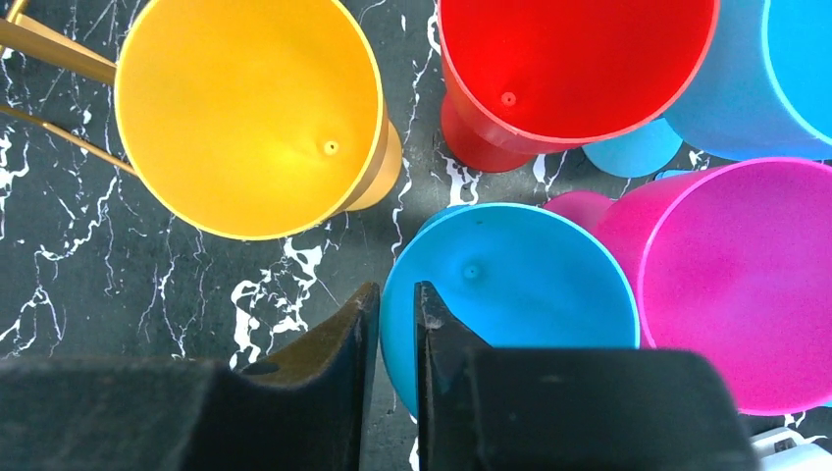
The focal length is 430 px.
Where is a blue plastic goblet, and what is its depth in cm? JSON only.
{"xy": [509, 285], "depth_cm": 20.1}
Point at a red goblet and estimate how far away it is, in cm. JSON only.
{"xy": [574, 63], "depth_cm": 19.4}
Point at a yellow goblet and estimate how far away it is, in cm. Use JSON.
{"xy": [246, 113], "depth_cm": 18.6}
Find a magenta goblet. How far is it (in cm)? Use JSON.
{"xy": [737, 276], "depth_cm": 19.3}
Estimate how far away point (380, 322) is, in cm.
13.6
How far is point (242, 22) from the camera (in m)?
0.147
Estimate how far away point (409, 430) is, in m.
0.310
